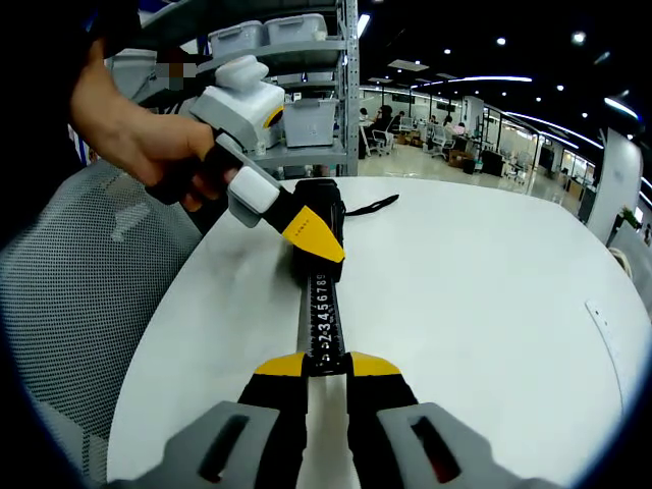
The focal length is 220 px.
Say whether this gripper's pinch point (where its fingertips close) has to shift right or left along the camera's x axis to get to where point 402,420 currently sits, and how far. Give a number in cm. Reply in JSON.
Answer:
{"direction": "right", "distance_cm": 1.8}

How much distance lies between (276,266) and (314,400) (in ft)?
0.490

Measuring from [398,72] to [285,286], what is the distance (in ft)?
22.451

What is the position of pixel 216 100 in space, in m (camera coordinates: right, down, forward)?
(-0.096, -0.129, 0.130)

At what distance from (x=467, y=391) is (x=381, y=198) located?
1.112 feet

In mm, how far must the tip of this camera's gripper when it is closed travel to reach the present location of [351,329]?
43

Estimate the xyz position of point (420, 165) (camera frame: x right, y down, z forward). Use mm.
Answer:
(1770, -1692, 3707)

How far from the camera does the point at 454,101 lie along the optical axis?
4.444 metres

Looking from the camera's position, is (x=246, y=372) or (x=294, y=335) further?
(x=294, y=335)

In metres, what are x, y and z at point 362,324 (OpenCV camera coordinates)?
(0.027, 0.060, 0.170)

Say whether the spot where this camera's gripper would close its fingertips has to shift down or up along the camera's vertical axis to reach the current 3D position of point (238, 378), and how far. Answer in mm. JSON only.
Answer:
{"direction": "down", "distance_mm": 31}

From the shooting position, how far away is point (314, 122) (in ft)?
3.091

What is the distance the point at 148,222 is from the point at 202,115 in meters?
0.176

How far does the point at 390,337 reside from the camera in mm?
158

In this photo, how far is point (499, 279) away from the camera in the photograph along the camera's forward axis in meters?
0.199

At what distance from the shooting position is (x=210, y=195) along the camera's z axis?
0.574 ft

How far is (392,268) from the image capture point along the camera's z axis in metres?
0.225

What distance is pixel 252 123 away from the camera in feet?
0.495

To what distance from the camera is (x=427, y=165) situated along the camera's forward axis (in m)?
3.732

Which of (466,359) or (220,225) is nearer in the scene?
(466,359)

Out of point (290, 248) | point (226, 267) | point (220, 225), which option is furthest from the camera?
point (220, 225)

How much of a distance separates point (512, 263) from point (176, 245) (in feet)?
1.592

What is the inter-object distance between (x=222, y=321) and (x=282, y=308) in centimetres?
5.8

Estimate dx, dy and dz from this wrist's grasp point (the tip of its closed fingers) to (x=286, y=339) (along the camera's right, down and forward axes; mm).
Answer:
(-38, 8, 33)

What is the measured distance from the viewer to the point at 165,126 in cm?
11.4

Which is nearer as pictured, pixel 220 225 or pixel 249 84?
pixel 249 84

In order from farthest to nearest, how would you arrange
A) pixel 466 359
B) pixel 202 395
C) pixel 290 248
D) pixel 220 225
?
pixel 220 225
pixel 290 248
pixel 466 359
pixel 202 395
